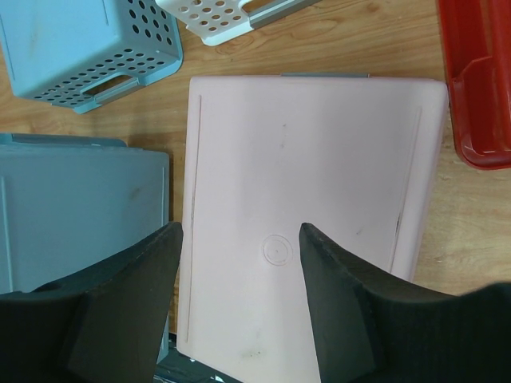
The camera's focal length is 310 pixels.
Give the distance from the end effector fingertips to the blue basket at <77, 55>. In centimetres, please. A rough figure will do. I'd put it at 29 centimetres.
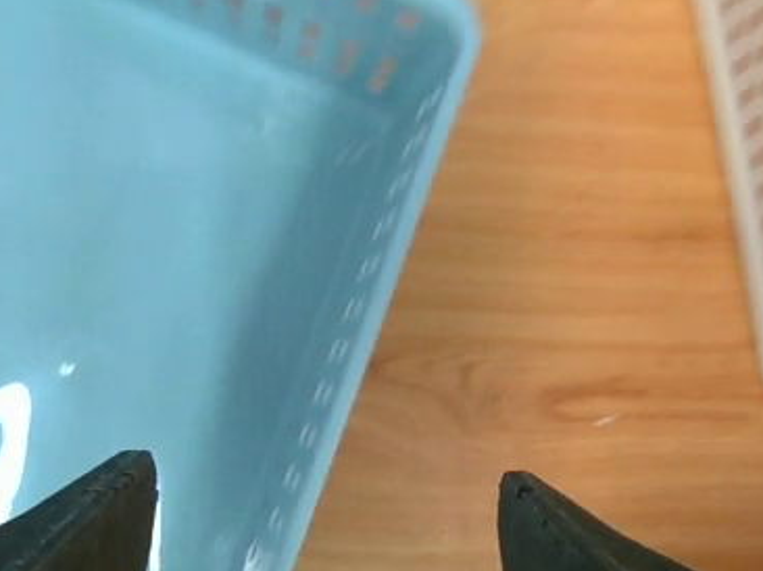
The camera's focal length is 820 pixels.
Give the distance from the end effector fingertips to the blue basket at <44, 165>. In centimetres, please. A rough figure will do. I'd put it at 24 centimetres.
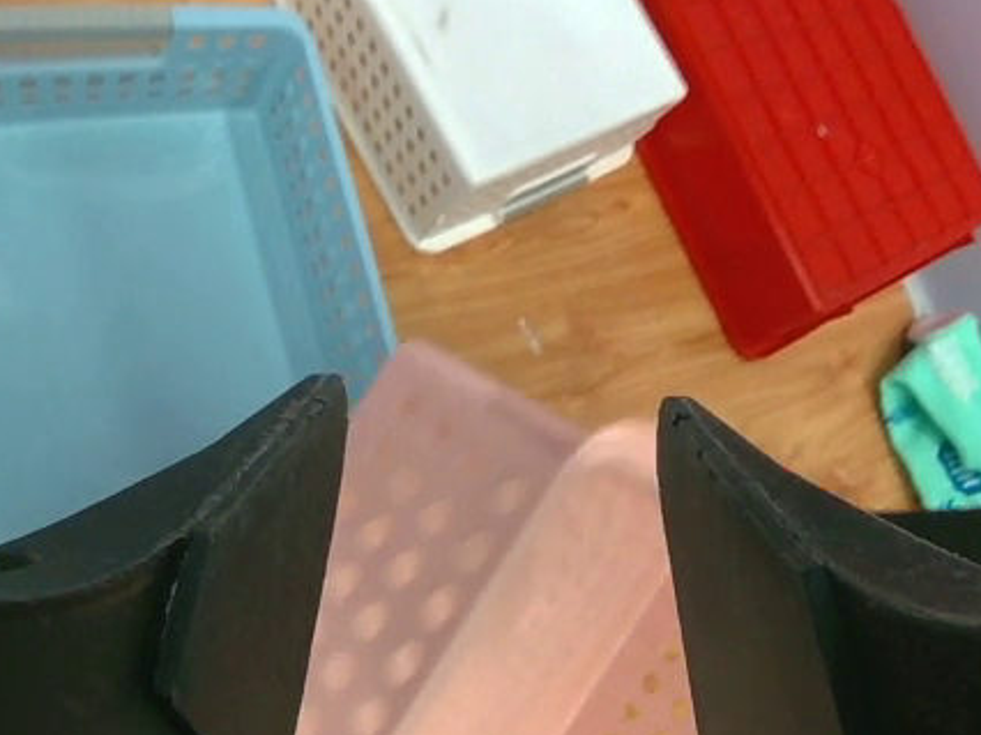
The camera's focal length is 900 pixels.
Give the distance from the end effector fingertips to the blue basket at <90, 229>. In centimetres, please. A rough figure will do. I'd put it at 37 centimetres.
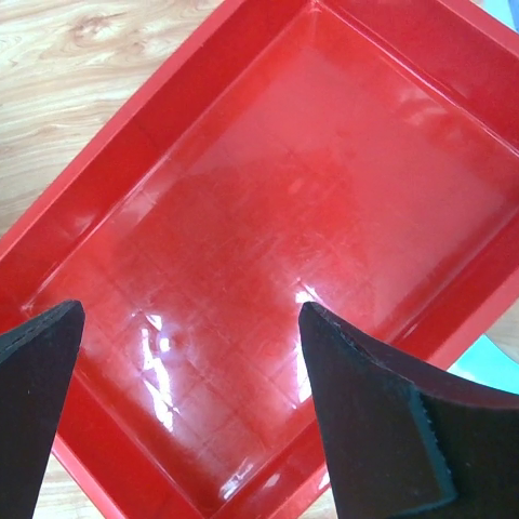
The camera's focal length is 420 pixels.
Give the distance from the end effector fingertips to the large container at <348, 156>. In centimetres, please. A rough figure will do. I'd put it at 27 centimetres.
